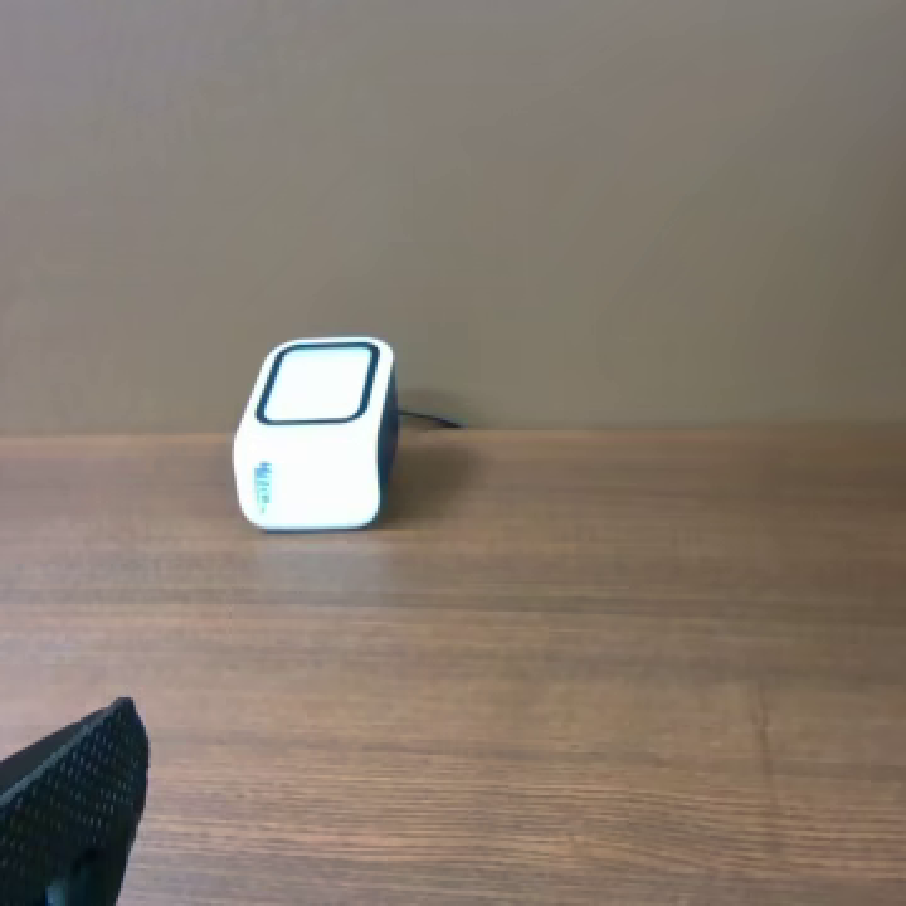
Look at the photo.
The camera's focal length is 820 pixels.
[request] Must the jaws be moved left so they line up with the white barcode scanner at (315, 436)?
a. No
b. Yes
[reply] b. Yes
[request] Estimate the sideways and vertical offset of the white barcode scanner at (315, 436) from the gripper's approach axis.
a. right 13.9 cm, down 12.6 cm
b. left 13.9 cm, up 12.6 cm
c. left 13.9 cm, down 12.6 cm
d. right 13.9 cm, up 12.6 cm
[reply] c. left 13.9 cm, down 12.6 cm
